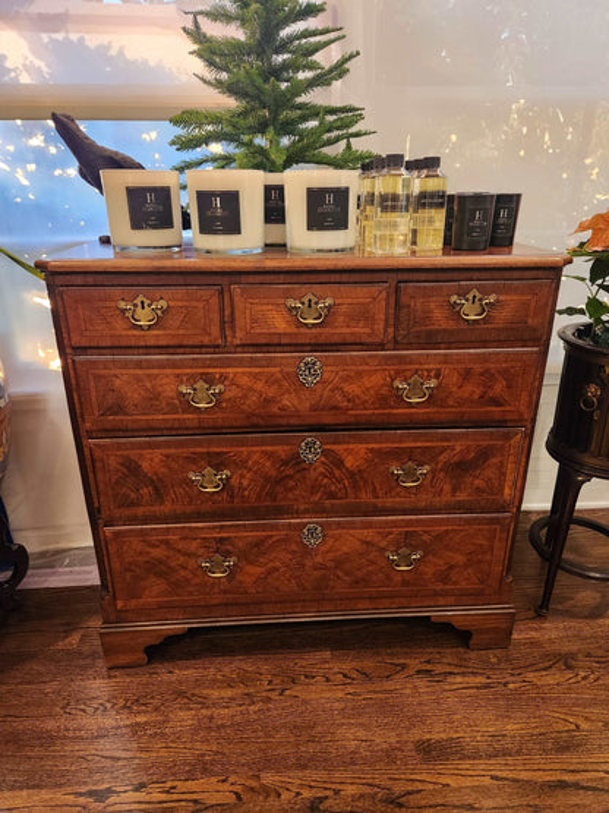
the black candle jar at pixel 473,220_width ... 6 cm.
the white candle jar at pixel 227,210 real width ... 12 cm.
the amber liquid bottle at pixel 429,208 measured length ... 17 cm.
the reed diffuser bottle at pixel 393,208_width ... 6 cm.
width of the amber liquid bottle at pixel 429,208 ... 6 cm.
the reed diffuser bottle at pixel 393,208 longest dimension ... 17 cm.
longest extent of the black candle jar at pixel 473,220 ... 10 cm.
